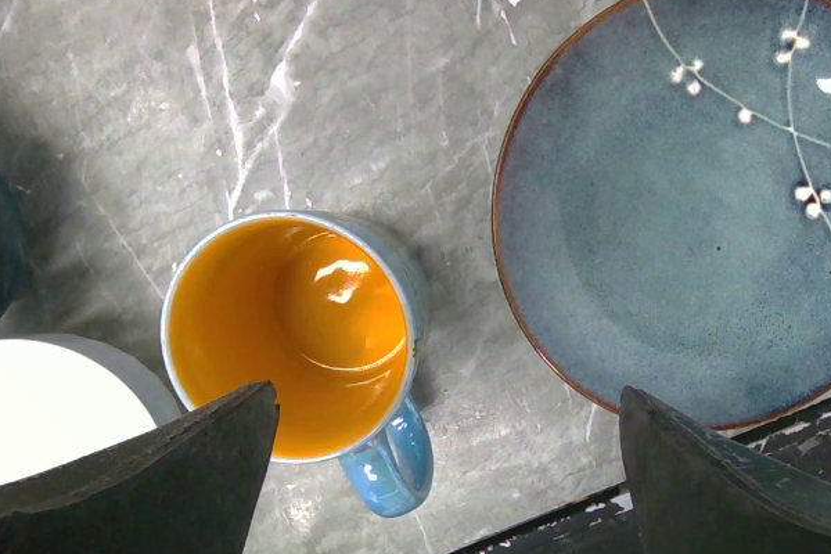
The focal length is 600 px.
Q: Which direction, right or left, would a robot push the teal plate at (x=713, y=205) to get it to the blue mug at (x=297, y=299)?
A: left
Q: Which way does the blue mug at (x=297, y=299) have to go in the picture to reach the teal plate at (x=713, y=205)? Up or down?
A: up
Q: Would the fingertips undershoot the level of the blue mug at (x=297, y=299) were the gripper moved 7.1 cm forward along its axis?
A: yes
